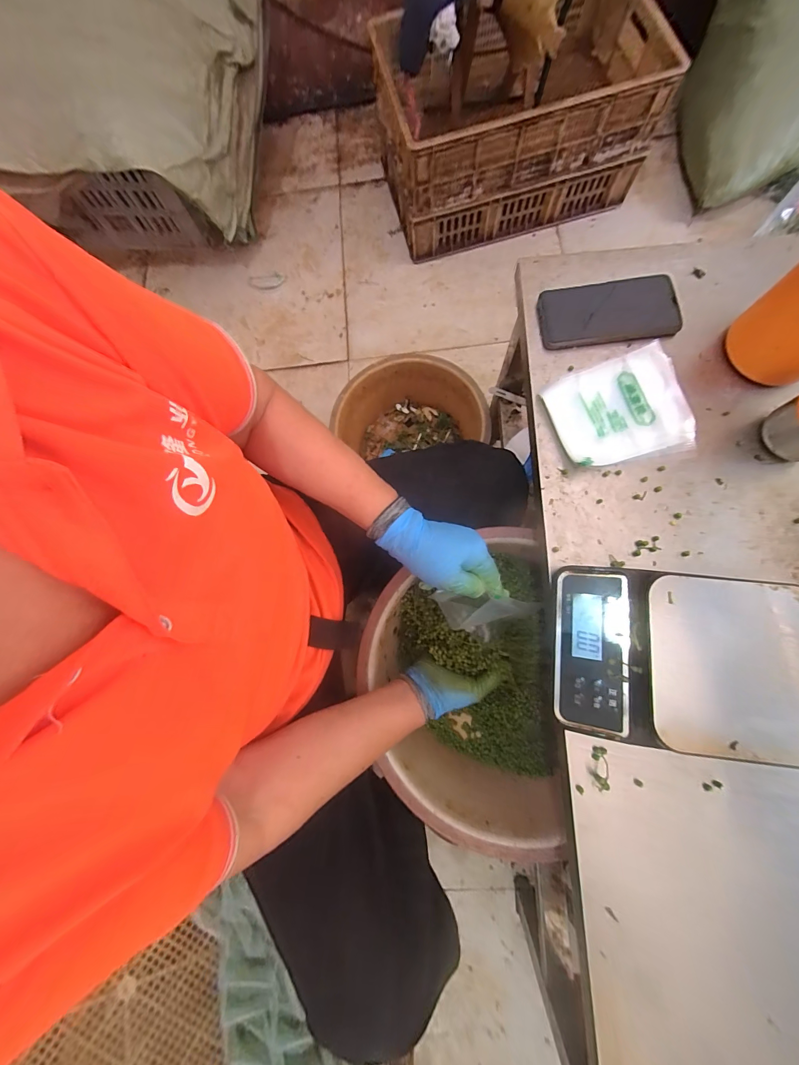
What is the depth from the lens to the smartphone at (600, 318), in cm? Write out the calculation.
Edges: (538, 323), (679, 303)
True size across the line of sight ≈ 16.7 cm
Size in the image = √((679 - 538)² + (323 - 303)²) = 142 px
Focal length ≈ 360 px
Distance from the camera = focal length · true size / size in the image = 360 · 16.7 / 142 = 42.3 cm
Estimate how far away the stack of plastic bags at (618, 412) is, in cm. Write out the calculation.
Edges: (557, 437), (683, 391)
True size across the line of sight ≈ 14.9 cm
Size in the image = √((683 - 557)² + (437 - 391)²) = 134 px
Distance from the camera = focal length · true size / size in the image = 360 · 14.9 / 134 = 40.0 cm
